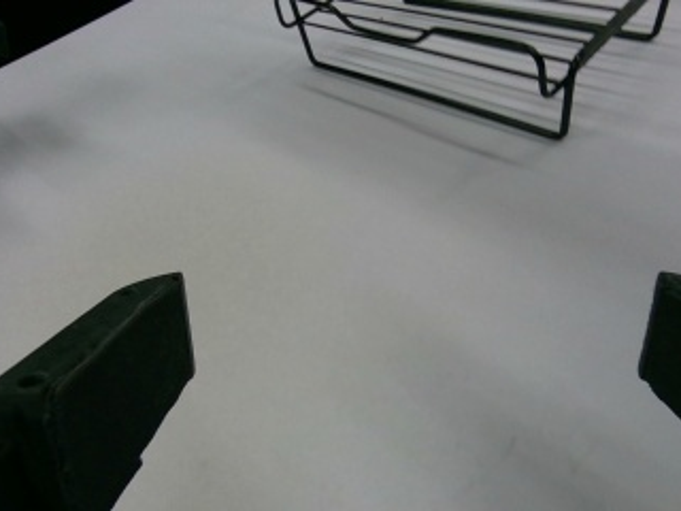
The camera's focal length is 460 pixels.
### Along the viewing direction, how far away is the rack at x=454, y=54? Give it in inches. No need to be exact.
12

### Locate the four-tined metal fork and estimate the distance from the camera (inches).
not in the image

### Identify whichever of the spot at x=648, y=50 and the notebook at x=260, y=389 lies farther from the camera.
can't see any notebook

